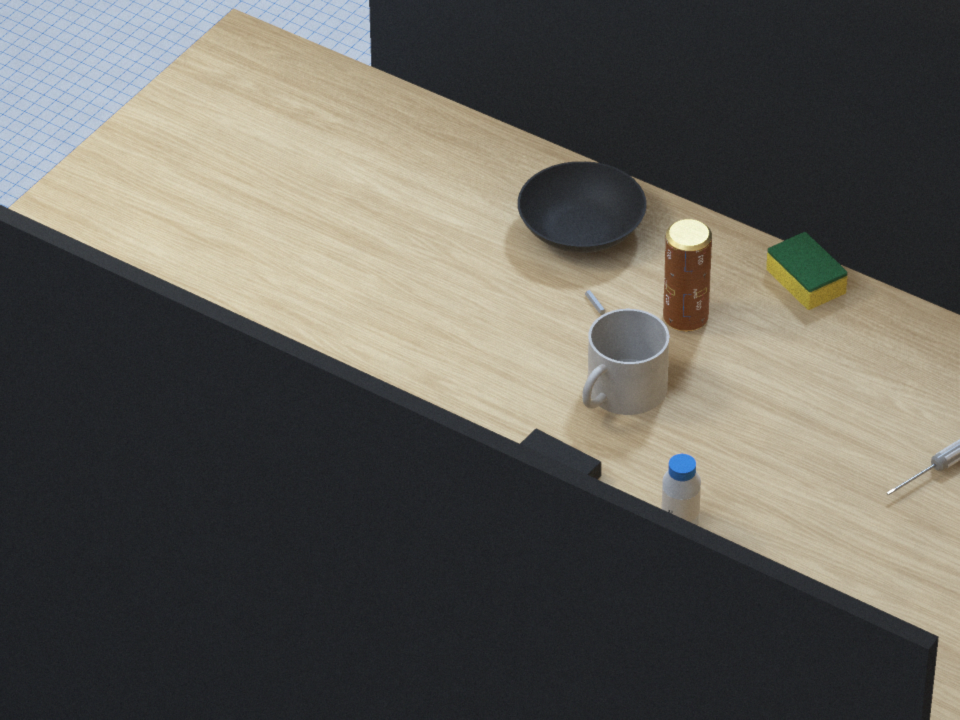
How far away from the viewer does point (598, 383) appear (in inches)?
179.61

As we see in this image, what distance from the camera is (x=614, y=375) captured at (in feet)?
14.884

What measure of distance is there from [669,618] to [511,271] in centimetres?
82.3

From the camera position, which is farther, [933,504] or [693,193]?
[693,193]

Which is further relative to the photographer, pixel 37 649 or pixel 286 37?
pixel 286 37

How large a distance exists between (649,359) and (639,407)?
7.1 centimetres

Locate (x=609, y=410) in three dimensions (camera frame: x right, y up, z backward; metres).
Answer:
(0.147, -0.058, -4.577)

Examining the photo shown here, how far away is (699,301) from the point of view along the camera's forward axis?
4642 millimetres

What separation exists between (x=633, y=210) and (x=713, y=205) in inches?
20.30

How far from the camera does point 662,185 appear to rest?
17.487 ft

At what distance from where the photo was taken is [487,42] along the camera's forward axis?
5.360m

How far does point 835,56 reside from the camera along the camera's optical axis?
5006mm

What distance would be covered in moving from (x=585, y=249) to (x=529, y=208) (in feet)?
0.353

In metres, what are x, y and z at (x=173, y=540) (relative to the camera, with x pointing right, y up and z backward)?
(-0.340, -0.200, -4.461)

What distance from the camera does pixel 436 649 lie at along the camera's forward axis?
169.11 inches

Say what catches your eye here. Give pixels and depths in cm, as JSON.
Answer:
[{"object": "can", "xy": [687, 275], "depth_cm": 460.9}, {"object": "bottle", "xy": [682, 488], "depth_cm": 439.6}]

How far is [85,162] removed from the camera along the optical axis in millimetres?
4901
